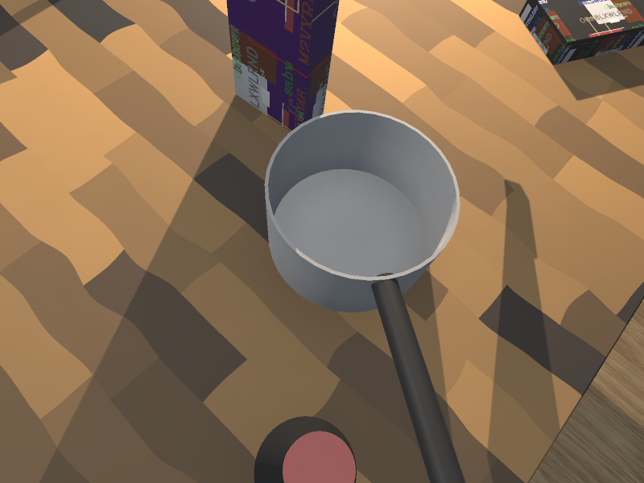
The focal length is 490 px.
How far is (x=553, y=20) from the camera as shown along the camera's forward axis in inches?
24.48

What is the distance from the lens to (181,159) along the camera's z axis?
1.735ft

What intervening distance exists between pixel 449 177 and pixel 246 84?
0.824 ft

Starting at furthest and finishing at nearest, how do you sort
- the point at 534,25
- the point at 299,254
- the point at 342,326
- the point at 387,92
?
the point at 534,25 > the point at 387,92 > the point at 342,326 > the point at 299,254

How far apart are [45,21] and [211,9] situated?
0.199 metres

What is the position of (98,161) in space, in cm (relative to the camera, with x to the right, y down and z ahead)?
(-23.6, -8.5, 51.9)

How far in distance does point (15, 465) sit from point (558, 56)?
728mm

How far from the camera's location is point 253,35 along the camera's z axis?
472 mm

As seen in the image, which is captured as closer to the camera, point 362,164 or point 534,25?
point 362,164

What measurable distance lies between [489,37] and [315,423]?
573 mm

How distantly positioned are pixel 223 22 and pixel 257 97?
14.6 centimetres

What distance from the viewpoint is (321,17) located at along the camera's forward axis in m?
0.419

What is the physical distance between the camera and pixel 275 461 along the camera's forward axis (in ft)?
0.843

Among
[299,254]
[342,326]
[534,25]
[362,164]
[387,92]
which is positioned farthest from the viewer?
[534,25]

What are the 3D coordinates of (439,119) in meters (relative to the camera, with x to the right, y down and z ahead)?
(0.140, -0.146, 0.586)

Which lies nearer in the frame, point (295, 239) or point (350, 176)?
point (295, 239)

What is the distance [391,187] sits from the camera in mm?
533

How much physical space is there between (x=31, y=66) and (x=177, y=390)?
1.357ft

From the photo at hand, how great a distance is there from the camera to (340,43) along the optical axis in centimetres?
62.4

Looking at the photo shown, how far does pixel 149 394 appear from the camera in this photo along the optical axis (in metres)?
0.425

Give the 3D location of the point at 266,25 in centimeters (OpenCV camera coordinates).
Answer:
(-5.0, -19.8, 44.9)

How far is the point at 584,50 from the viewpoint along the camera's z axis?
63.5 centimetres

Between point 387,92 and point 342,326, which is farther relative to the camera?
point 387,92
